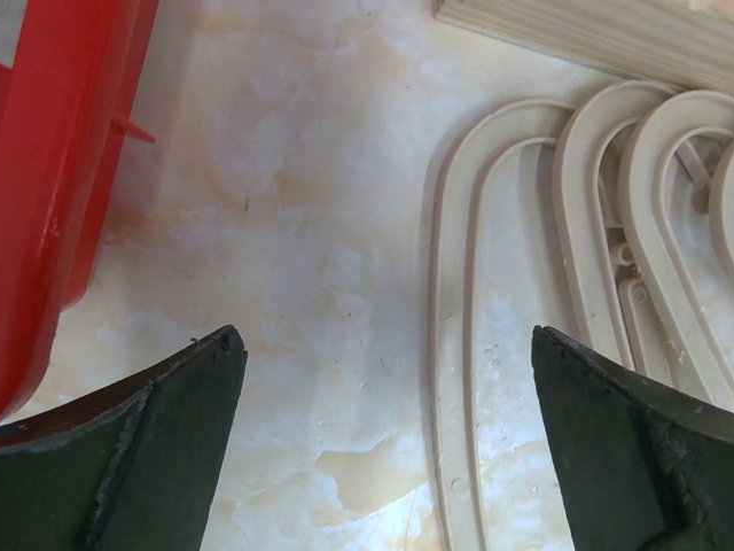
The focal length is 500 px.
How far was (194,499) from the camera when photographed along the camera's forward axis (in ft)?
0.37

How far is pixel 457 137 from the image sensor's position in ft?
0.59

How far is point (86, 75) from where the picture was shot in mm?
91

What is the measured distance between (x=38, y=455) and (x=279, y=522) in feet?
0.45

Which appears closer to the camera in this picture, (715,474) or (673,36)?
(715,474)

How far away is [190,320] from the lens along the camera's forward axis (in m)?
0.17

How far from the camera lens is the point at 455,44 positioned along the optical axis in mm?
175

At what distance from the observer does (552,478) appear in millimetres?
198

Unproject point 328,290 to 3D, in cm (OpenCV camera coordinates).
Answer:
(-1.4, 0.5, 17.8)

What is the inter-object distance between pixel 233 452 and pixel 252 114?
0.12 m

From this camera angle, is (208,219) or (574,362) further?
(208,219)

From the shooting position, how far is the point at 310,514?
18.5cm

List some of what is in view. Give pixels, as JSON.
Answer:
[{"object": "beige hangers", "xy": [580, 230]}]

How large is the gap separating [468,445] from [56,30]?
17.7 cm

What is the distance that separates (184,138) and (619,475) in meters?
0.16

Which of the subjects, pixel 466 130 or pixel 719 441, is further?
pixel 466 130

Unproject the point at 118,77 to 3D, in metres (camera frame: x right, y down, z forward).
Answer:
(-0.050, -0.040, 0.102)

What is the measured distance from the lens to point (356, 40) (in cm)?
17.1
